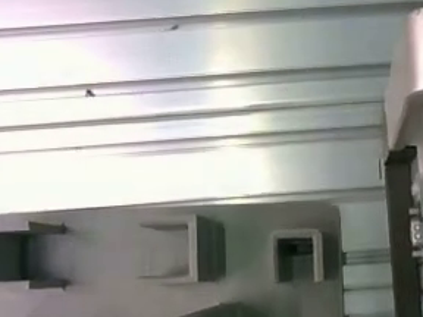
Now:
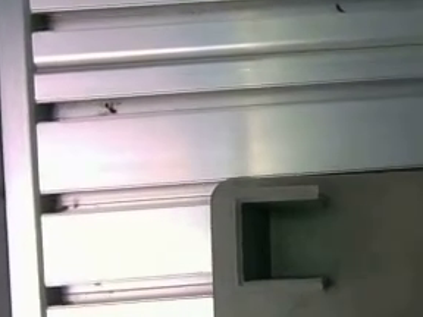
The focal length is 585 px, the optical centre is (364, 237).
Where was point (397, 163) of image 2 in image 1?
[118, 202]
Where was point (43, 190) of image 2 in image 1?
out of view
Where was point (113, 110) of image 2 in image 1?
out of view
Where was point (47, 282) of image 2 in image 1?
out of view
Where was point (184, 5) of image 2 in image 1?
out of view
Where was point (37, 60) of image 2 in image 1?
out of view
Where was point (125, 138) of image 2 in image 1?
out of view
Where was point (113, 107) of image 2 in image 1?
out of view
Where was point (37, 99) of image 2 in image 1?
out of view
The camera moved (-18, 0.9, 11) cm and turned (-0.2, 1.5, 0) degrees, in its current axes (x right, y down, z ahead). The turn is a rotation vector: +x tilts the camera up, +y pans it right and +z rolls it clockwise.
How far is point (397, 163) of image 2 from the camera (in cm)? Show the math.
Match in image 1: (118, 202)
Lens distortion: small
Corrected for the turn = (118, 202) rotated by (0.2, -1.5, 0) degrees = (100, 200)
Shift in x = 100 - 397 = -297 px
Pixels from centre = 100 - 364 = -264 px
Depth = (focal length * move right - pixels from centre * move ahead) / shift = (585 * (-18) - (-264) * 11) / (-297) = (-10530 - (-2904)) / (-297) = -7626 / (-297) = 25.7 cm
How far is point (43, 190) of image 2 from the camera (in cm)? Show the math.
Match in image 1: out of view, so can't triangulate
Estimated depth ~ 24.9 cm
